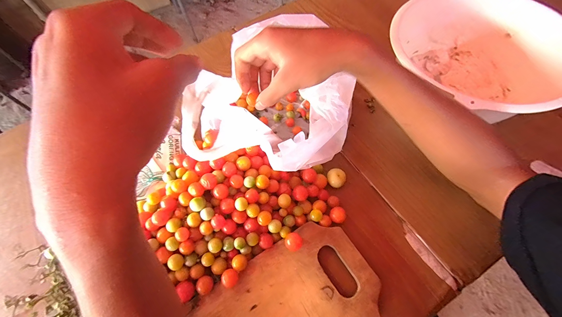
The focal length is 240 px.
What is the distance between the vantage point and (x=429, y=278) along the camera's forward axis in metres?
0.29

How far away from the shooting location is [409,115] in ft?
0.86

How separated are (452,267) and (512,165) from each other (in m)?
0.14

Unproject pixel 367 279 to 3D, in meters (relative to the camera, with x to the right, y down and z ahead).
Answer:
(0.102, 0.143, 0.284)

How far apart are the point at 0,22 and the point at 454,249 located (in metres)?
2.43

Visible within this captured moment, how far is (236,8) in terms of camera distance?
184.7 centimetres

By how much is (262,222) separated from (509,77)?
1.526 feet

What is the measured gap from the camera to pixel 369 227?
32.2 centimetres

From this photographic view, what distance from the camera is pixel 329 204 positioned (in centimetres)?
33.4

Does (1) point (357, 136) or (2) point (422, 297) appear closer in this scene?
(2) point (422, 297)

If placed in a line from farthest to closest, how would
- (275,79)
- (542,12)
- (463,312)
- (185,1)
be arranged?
(185,1) → (463,312) → (542,12) → (275,79)

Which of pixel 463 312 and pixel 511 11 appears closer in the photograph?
pixel 511 11

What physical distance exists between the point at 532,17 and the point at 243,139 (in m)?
0.47

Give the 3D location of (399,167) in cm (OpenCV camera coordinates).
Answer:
(17.6, 1.3, 35.5)

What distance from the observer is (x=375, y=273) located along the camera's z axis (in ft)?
0.94

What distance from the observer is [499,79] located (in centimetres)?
40.6

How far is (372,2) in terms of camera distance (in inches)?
21.61

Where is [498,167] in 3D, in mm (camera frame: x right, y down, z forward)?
(235, 9, 260)

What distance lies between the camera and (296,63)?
23.8 cm

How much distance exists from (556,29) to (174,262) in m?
0.61

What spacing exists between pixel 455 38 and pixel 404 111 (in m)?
0.30

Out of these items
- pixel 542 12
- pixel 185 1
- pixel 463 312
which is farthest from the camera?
pixel 185 1

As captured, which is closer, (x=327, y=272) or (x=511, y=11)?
(x=327, y=272)
